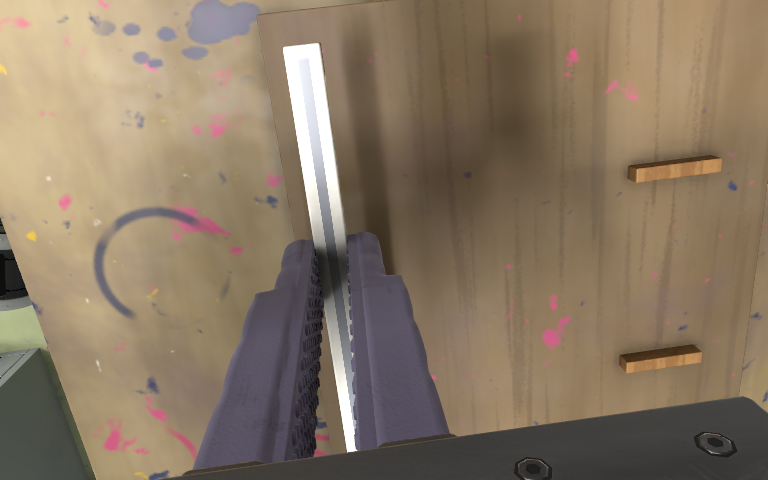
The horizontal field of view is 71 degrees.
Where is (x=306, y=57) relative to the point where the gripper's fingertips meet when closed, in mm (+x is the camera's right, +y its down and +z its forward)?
(-6, -69, -33)

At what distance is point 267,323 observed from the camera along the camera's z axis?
0.457ft

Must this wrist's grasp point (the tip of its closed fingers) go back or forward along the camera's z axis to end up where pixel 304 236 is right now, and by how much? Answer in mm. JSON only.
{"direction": "forward", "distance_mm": 87}

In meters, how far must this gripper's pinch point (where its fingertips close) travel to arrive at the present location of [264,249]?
0.108

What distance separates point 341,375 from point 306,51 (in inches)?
4.77

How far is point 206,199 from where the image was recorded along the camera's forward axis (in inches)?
11.47

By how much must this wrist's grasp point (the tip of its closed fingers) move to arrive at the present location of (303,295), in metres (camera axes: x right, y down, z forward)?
(-0.004, 0.006, -0.052)

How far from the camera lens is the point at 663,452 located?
0.070 metres

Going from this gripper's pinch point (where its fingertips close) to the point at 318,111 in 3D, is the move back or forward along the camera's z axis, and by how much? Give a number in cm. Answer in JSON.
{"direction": "back", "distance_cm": 2.7}

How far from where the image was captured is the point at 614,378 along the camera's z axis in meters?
0.343

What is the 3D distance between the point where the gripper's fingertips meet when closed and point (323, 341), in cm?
12.1

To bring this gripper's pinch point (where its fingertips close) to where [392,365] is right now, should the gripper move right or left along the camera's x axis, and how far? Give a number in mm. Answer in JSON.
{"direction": "right", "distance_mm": 20}

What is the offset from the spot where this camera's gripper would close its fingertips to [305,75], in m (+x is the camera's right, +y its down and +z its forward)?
(-0.007, -0.063, -0.031)

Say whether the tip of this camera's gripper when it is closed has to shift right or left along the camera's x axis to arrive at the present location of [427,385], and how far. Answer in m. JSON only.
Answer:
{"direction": "right", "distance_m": 0.027}

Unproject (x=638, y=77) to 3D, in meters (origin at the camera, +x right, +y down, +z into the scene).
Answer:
(0.133, -0.085, 0.282)

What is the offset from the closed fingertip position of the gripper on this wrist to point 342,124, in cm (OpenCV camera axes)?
(-0.3, -6.9, 7.0)

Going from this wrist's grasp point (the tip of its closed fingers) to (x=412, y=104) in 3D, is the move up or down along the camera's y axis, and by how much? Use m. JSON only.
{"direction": "up", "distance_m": 0.079}

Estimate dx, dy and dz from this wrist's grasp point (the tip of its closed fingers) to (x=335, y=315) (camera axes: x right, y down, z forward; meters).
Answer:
(0.000, 0.019, -0.002)
